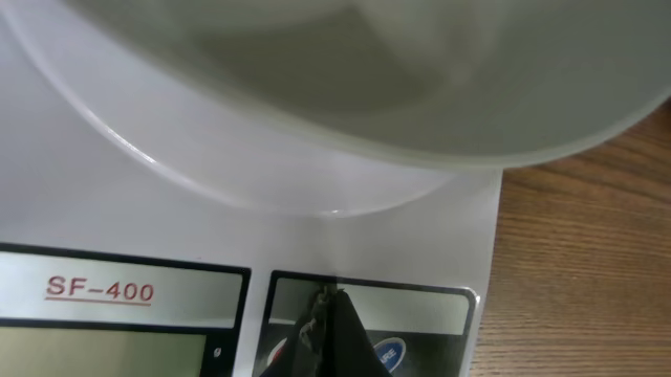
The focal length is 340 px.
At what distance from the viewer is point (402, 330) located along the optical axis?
107mm

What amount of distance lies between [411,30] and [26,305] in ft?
0.382

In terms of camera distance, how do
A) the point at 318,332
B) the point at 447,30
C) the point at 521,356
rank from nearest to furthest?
the point at 318,332 → the point at 447,30 → the point at 521,356

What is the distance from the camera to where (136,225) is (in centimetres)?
8.3

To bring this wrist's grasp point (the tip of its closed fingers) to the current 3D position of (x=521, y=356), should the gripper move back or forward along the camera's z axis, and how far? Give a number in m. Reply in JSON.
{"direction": "forward", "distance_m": 0.050}

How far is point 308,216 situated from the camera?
95 mm

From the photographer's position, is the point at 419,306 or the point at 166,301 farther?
the point at 419,306

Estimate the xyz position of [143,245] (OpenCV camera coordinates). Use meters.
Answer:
(-0.048, 0.014, 0.084)

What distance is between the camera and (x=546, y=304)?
0.493 ft

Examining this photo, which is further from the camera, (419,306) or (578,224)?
(578,224)

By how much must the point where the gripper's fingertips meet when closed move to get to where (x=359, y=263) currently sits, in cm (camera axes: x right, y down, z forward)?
(0.8, -1.2, 0.5)

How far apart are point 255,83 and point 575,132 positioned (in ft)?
0.208

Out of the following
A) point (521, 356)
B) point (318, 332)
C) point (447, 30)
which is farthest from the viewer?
point (521, 356)

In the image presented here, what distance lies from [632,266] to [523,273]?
0.069m

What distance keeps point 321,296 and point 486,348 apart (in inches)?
3.41

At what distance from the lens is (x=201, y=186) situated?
0.086 m

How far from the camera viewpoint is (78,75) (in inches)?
2.89

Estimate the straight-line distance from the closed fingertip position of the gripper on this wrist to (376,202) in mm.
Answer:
33

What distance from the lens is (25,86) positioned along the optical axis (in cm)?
7.4

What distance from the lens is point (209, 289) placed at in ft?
0.294

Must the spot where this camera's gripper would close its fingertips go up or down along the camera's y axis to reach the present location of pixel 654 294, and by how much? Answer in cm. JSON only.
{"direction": "down", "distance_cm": 2.0}

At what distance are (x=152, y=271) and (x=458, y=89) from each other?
0.091 metres

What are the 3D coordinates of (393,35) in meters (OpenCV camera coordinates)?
(0.015, -0.041, 0.090)

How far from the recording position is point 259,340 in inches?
3.73

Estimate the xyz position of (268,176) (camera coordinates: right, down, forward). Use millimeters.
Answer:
(-17, -3, 87)

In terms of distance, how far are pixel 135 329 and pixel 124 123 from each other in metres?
0.051

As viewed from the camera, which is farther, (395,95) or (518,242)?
(518,242)
